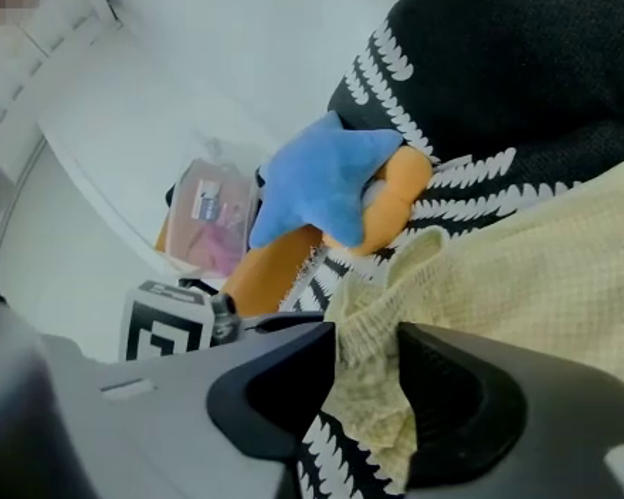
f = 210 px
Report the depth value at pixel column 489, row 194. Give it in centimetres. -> Roughly 18.4 cm
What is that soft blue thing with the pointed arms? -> It looks like a star-shaped plush toy.
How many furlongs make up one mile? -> Eight furlongs
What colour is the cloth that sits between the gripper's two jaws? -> Yellow
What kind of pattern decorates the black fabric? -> White leafy, fern-like sprigs
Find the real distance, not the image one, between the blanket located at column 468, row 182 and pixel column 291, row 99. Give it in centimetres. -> Roughly 72.4 cm
